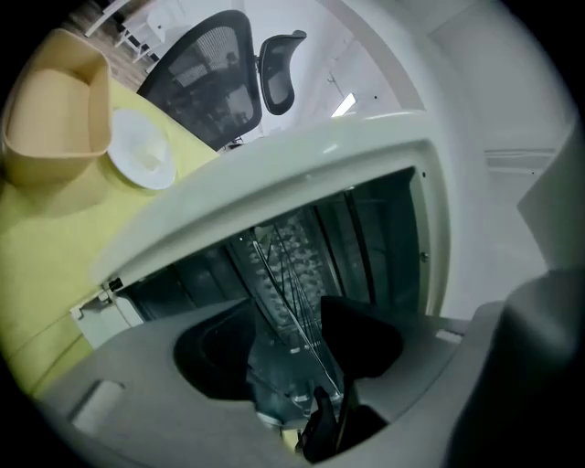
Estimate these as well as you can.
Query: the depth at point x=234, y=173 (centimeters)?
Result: 4.1 cm
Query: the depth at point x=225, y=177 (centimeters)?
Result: 4.1 cm
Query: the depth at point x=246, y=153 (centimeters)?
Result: 4.1 cm
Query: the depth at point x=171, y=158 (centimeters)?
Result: 20.2 cm
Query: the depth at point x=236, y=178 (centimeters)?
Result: 4.2 cm
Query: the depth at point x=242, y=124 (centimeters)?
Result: 49.9 cm
